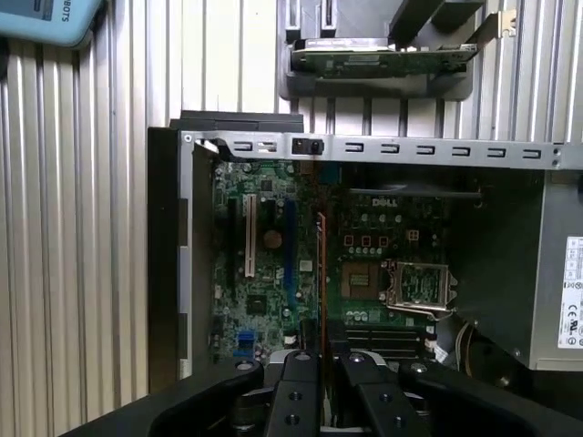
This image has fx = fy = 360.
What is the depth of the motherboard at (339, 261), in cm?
37.6
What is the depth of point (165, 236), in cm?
23.0
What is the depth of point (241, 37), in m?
0.383
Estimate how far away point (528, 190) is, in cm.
25.3
